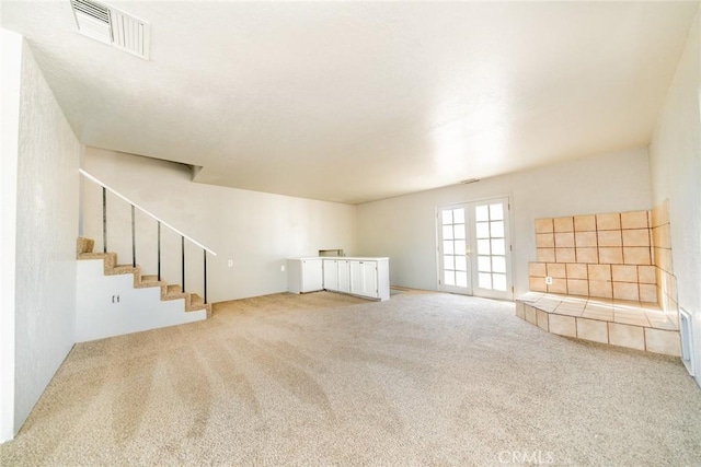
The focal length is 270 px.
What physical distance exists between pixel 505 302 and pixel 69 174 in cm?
608

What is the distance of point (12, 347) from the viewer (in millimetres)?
1491

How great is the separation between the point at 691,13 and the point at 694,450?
90.1 inches

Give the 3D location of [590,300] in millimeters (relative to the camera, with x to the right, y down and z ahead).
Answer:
(3178, 883, 3520)

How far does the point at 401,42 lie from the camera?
160cm

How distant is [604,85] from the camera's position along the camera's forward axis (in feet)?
6.86

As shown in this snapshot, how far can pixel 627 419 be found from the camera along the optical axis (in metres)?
1.53

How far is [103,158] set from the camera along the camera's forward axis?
3.92 meters

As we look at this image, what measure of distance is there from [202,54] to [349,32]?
949 millimetres

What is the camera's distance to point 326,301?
492cm

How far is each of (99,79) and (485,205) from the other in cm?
536

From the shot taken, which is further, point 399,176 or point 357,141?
point 399,176

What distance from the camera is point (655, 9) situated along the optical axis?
1.43 metres

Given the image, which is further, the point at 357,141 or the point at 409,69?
the point at 357,141

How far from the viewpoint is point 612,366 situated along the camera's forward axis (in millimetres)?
2164

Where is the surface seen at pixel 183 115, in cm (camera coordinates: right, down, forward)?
(-155, -110, 247)

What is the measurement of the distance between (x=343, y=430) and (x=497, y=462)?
767 millimetres

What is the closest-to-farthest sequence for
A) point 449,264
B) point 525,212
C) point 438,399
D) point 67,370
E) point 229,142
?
point 438,399
point 67,370
point 229,142
point 525,212
point 449,264

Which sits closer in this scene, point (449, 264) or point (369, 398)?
point (369, 398)

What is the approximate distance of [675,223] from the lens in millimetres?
2322

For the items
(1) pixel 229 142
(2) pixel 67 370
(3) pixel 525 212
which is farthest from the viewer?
(3) pixel 525 212

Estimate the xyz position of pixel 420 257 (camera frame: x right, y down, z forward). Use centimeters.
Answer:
(159, 55, 607)

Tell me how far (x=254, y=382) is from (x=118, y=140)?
10.1 feet
